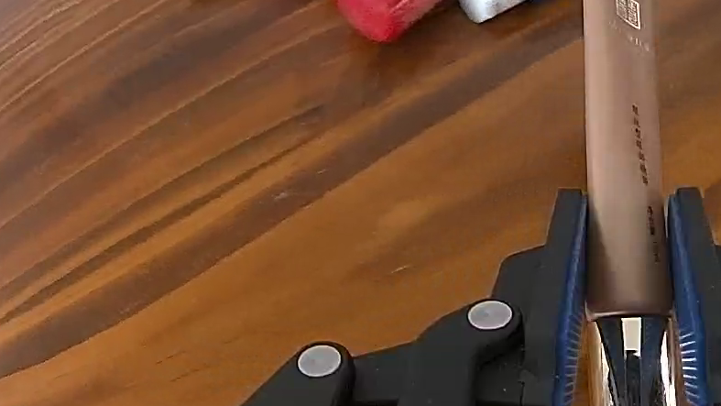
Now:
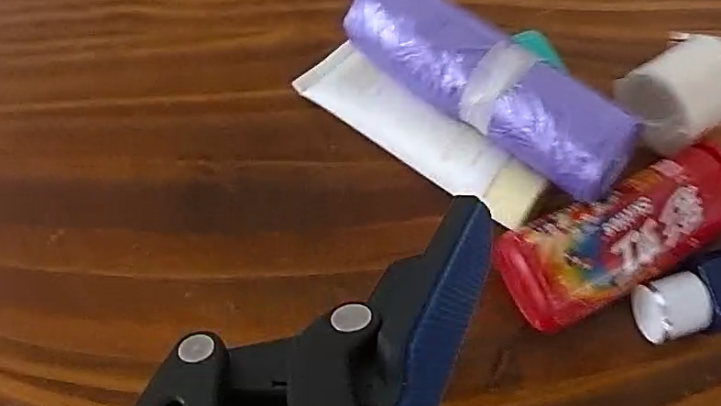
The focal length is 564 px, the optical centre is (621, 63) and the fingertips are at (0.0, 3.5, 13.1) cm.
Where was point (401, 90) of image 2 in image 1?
out of view
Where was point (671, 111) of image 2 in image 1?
out of view
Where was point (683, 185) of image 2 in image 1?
out of view
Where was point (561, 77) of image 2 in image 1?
out of view
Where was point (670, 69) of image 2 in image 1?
out of view
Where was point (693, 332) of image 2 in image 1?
[521, 0]
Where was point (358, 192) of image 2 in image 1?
[244, 20]
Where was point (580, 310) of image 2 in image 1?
[412, 3]
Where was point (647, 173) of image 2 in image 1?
out of view
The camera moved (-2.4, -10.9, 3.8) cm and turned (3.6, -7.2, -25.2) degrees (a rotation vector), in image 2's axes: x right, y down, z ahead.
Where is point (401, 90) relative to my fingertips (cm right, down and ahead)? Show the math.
In image 1: out of view, so can't triangulate
Estimated depth ≈ 18.1 cm
Right of the camera ≈ -7.5 cm
Down from the camera ≈ 0.9 cm
From the fingertips = (right, down, depth) - fingertips = (-7.5, 0.9, 18.1) - (0.0, 3.5, 13.1) = (-7.5, -2.6, 5.0) cm
Would closing now pinch that exact spot? no
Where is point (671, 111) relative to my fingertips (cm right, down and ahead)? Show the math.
In image 1: out of view, so can't triangulate
Estimated depth ≈ 20.0 cm
Right of the camera = (x - centre x) × depth / focal length = (671 - 621) × 20.0 / 564 = 1.8 cm
Down from the camera = (y - centre y) × depth / focal length = (111 - 63) × 20.0 / 564 = 1.7 cm
From the fingertips = (right, down, depth) - fingertips = (1.8, 1.7, 20.0) - (0.0, 3.5, 13.1) = (1.8, -1.8, 6.9) cm
Would closing now pinch that exact spot? no
